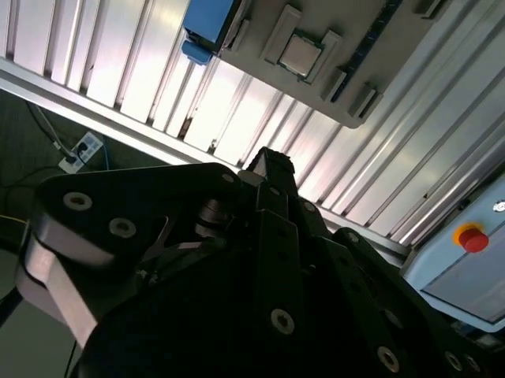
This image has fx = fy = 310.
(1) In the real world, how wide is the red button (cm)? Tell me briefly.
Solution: 3.2 centimeters, roughly.
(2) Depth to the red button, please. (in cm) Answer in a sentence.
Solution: The camera is 37.4 centimeters from the red button.
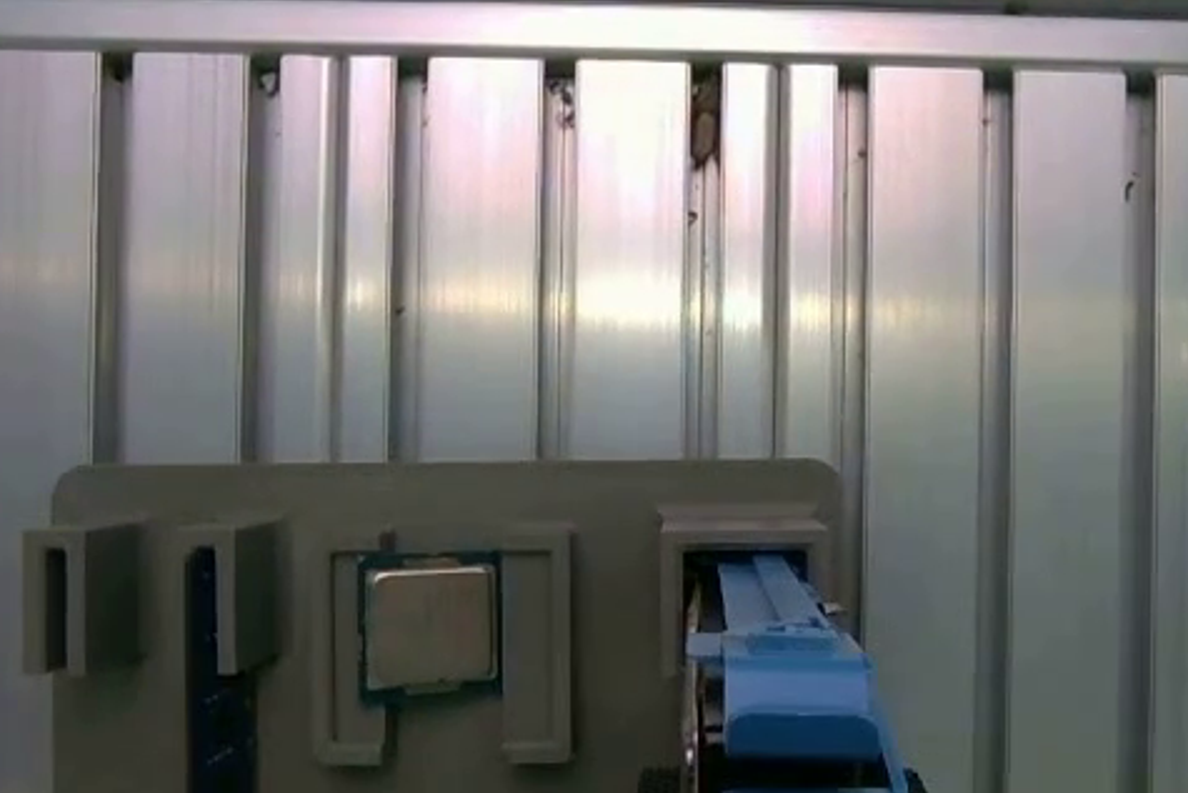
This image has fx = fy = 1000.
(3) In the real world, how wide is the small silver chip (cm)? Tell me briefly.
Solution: 3.2 centimeters, roughly.
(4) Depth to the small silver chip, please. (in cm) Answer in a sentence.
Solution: The camera is 25.1 centimeters from the small silver chip.
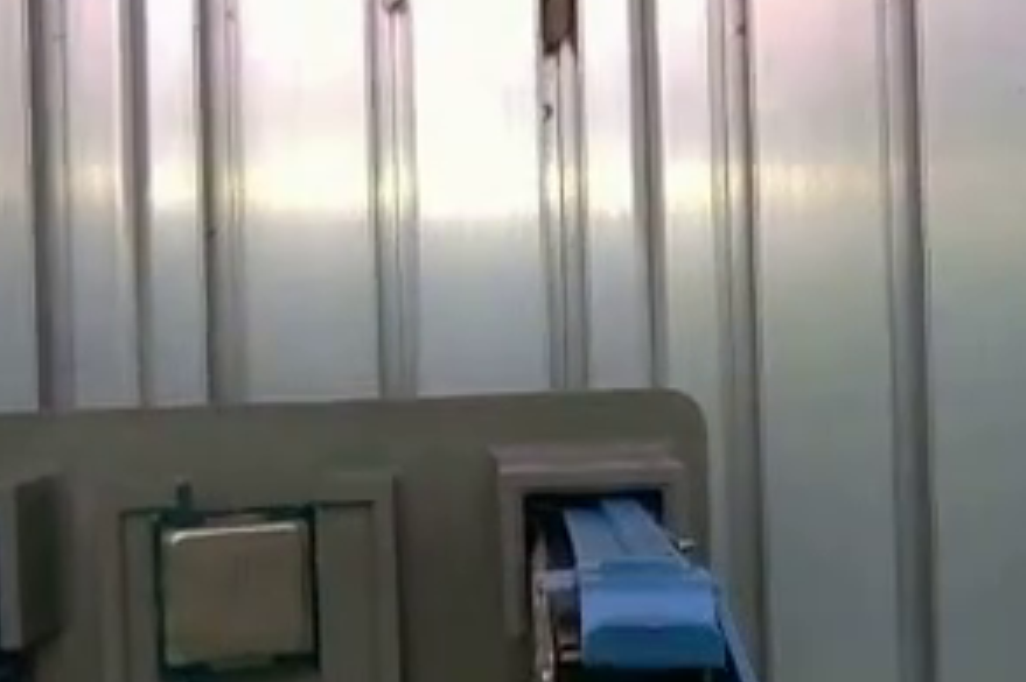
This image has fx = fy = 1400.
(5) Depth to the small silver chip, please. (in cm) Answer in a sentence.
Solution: The camera is 30.7 centimeters from the small silver chip.
